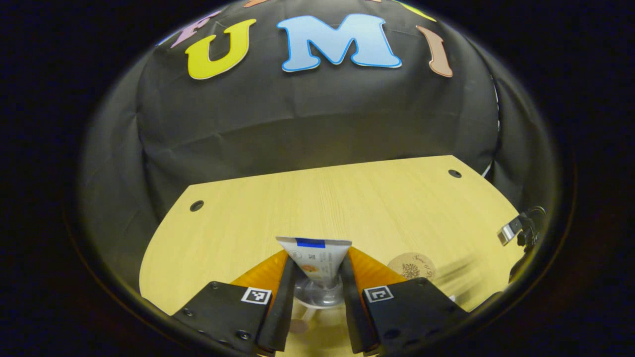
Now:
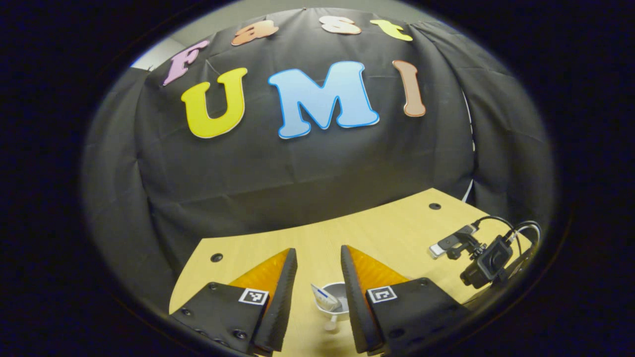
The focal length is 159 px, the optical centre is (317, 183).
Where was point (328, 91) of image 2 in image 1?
[343, 33]
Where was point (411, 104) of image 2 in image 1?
[437, 63]
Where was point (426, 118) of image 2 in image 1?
[453, 81]
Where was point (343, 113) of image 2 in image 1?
[359, 52]
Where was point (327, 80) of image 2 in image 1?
[342, 25]
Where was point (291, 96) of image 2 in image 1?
[300, 35]
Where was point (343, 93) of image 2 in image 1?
[360, 36]
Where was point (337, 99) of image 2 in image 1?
[353, 40]
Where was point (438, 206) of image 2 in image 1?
[459, 174]
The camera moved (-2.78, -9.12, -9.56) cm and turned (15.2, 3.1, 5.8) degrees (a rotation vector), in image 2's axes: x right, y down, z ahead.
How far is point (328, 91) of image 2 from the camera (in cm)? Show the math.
In image 1: (343, 33)
Lens distortion: too large to triangulate
Depth ≈ 53.6 cm
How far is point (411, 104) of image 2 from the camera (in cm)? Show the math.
In image 1: (437, 63)
Lens distortion: too large to triangulate
Depth ≈ 55.2 cm
